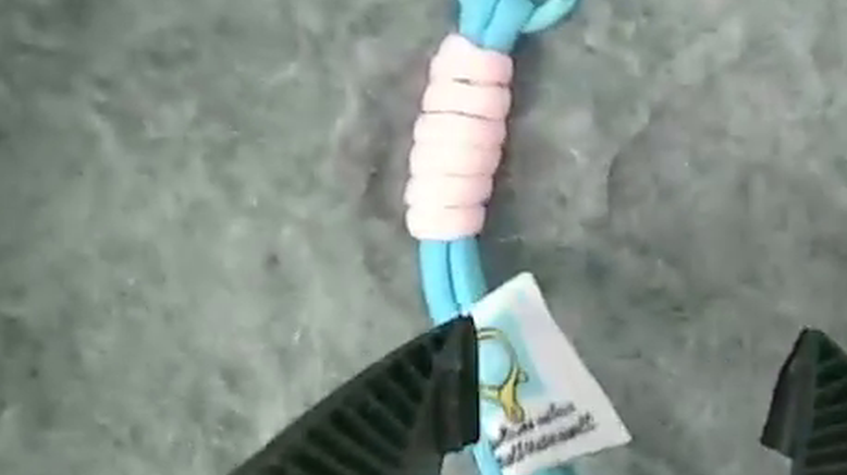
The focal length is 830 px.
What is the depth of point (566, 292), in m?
0.157
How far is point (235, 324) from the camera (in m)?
0.157
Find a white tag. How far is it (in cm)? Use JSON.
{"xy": [546, 416], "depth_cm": 13.5}
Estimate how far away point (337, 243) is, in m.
0.155
